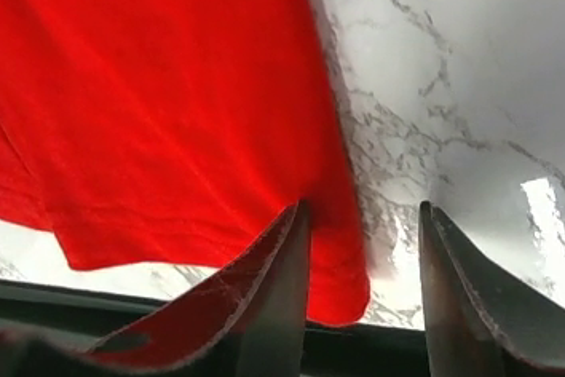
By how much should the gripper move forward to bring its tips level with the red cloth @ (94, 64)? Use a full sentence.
Depth-wise, along the approach, the red cloth lies in front of the fingers by 0.035 m.
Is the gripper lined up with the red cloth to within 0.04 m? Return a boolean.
false
